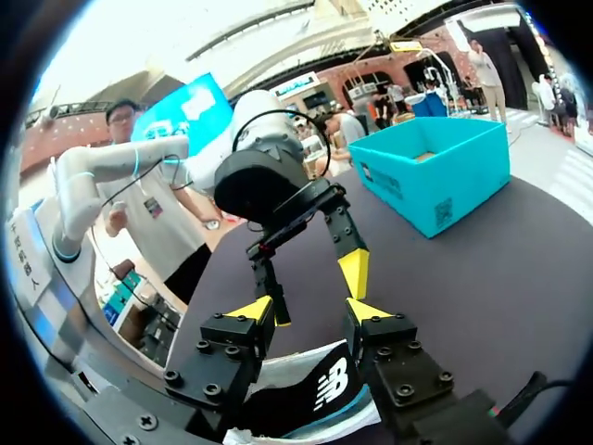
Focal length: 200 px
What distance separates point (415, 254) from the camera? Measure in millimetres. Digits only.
292

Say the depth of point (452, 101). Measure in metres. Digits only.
3.001

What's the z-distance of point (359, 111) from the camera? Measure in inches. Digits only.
174.0

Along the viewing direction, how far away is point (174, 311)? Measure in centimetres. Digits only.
161.5

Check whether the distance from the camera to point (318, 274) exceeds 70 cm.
no

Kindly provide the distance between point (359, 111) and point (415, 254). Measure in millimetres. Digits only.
5312

